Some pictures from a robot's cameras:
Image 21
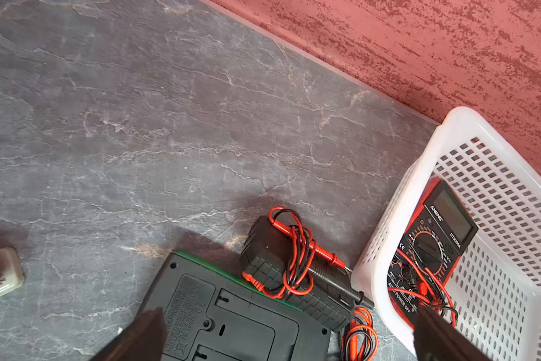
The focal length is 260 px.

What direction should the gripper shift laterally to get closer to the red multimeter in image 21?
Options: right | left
right
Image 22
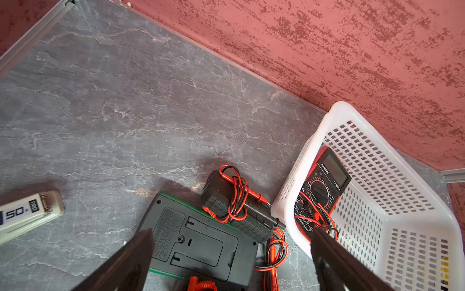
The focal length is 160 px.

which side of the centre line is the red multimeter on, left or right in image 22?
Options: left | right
right
